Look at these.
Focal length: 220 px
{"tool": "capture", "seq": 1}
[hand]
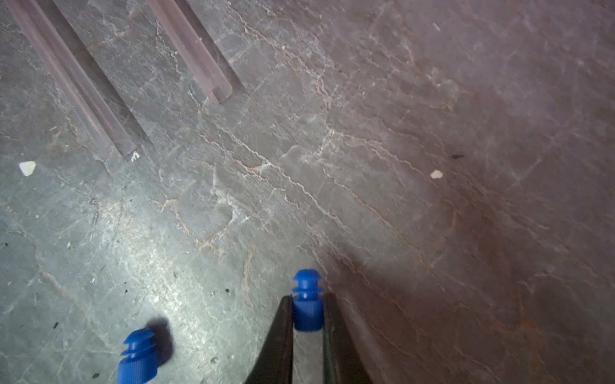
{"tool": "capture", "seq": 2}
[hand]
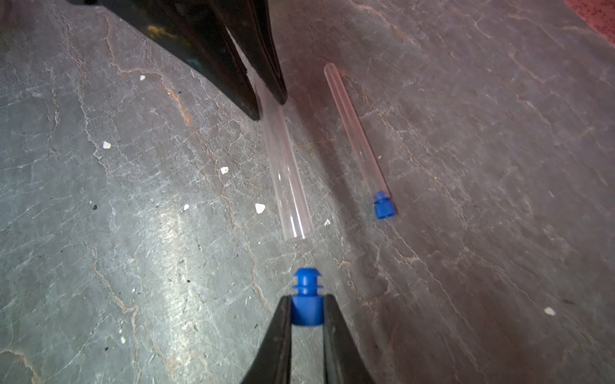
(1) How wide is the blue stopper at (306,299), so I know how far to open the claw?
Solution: Roughly 0.5 in.
